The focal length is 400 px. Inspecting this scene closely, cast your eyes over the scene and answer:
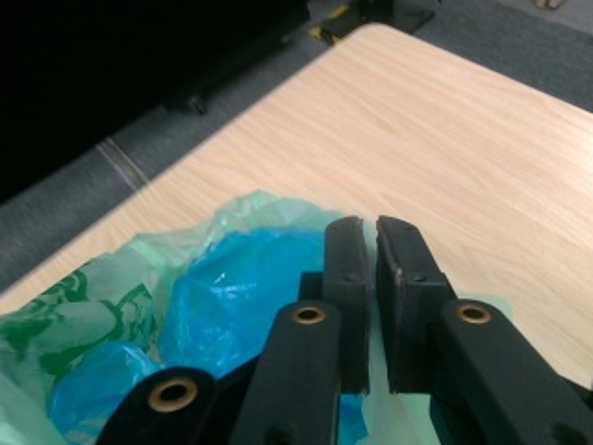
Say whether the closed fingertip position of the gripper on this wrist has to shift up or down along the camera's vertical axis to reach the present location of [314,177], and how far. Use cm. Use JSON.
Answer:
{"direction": "up", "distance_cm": 4.4}

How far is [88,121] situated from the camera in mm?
1110

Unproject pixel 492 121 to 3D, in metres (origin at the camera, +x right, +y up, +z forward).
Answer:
(0.163, 0.084, 0.322)

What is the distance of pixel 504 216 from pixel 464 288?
65 millimetres

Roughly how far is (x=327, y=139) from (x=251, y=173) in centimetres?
7.1

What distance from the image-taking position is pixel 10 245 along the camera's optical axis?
123.3 centimetres

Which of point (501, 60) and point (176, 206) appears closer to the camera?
point (176, 206)

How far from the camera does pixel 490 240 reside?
269mm

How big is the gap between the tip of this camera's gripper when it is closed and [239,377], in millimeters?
59

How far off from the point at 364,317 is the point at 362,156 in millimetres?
269

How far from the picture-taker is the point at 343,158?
13.13 inches

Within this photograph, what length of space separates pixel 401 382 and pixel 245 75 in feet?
4.88

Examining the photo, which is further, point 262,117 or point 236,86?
point 236,86

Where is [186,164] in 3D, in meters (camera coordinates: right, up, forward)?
(-0.096, 0.052, 0.366)

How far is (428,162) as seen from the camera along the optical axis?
0.31 metres

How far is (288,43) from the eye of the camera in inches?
58.71

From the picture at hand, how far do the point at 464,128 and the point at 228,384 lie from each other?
32.1 centimetres

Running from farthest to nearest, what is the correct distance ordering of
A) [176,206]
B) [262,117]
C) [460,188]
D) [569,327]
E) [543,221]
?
[262,117], [176,206], [460,188], [543,221], [569,327]

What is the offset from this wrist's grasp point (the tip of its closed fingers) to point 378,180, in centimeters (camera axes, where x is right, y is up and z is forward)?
(4.7, 3.9, 20.3)

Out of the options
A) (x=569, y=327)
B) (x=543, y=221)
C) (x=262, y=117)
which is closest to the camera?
(x=569, y=327)

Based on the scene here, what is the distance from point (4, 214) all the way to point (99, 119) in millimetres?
466

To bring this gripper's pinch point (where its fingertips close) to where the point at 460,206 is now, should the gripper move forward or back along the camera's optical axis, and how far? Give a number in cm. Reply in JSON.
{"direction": "forward", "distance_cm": 17.6}

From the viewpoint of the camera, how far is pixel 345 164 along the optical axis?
1.082 ft

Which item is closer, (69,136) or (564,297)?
(564,297)

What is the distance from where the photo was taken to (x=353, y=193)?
31.3 cm

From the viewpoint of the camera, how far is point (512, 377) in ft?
0.17

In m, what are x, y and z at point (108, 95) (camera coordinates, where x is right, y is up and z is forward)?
(-0.493, 0.335, 1.104)
